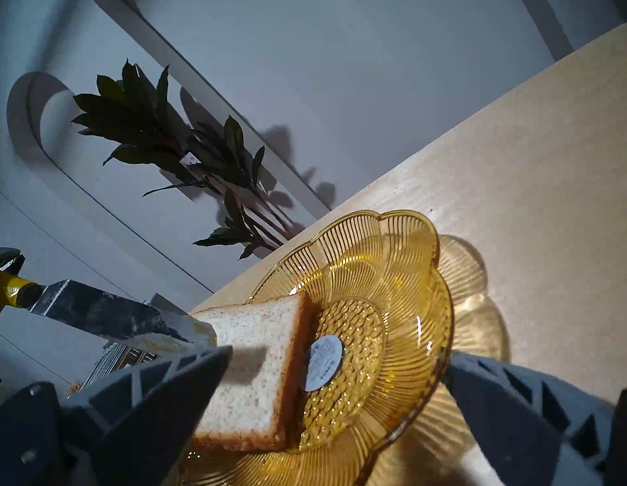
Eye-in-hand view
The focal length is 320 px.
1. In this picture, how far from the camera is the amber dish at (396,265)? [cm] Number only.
18.3
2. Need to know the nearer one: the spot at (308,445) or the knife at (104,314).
spot at (308,445)
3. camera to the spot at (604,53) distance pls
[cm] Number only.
19.6
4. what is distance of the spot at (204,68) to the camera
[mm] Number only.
1552
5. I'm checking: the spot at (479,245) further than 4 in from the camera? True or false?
True
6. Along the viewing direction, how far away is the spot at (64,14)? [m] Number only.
1.269
